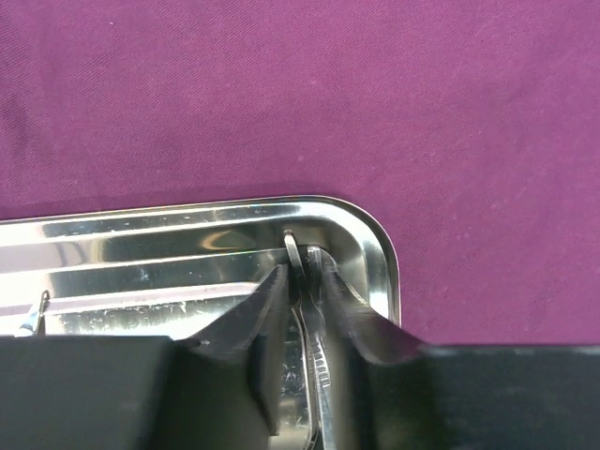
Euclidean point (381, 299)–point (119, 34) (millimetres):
140
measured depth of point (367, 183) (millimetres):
147
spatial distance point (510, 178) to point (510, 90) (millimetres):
35
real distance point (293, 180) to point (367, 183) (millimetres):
29
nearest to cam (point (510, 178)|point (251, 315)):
point (251, 315)
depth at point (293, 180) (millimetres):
144
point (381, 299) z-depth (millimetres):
150
